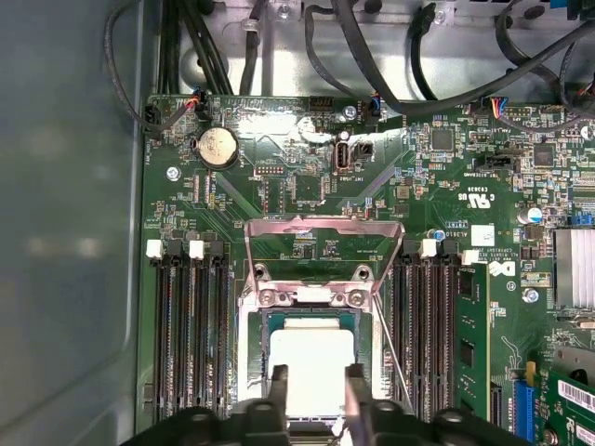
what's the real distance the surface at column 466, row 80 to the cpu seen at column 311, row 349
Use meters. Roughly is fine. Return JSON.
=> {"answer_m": 0.18}
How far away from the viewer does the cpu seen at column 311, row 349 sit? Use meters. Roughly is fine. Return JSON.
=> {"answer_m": 0.19}
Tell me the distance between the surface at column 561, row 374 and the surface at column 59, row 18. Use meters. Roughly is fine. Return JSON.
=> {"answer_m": 0.26}
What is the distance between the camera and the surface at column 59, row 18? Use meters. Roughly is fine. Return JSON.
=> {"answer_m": 0.13}
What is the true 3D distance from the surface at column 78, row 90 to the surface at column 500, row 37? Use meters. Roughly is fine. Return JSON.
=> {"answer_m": 0.21}
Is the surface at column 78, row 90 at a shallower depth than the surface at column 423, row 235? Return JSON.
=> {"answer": true}
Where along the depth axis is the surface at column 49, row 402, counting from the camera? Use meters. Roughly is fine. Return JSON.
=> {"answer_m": 0.12}
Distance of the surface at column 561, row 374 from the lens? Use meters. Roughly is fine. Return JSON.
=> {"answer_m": 0.17}
